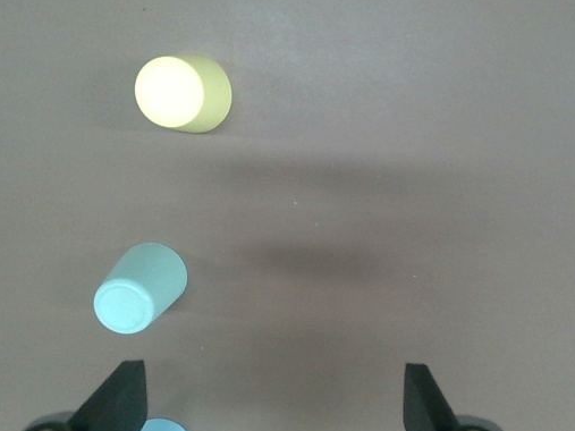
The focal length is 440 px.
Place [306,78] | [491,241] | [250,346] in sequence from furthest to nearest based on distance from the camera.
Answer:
[250,346], [491,241], [306,78]

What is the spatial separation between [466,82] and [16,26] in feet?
1.45

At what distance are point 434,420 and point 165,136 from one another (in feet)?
1.31

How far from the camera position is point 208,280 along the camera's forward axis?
19.26 inches

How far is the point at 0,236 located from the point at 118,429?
444 mm

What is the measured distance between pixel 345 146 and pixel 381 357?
246 millimetres

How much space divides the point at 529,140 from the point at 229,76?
0.31 meters

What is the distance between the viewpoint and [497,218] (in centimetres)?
45.4

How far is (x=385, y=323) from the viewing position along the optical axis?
1.610ft

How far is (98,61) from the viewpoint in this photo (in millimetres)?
436

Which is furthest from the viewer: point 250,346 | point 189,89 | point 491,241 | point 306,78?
point 250,346

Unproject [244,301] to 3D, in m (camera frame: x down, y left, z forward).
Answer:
(0.096, 0.048, 0.493)

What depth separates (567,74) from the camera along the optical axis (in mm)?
415

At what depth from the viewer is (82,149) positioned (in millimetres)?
459

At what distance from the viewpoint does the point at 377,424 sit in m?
0.53

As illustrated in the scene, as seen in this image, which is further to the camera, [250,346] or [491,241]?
[250,346]

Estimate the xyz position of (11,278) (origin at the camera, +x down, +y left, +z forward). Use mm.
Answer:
(70, 306, 500)

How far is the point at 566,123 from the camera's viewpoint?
42.6cm

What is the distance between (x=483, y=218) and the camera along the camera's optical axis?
455mm

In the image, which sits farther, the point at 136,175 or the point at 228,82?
the point at 136,175

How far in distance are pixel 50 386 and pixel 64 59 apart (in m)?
0.38

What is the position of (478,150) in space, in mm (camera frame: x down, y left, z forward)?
(-67, -195, 438)

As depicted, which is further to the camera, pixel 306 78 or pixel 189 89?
pixel 306 78
